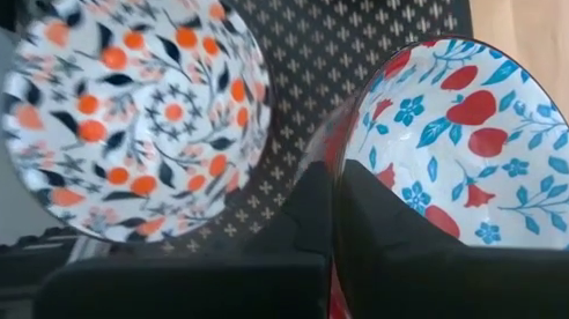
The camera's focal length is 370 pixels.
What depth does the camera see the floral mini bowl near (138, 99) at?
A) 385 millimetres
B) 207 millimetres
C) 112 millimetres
B
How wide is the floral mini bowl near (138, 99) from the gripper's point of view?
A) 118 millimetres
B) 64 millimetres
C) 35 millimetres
A
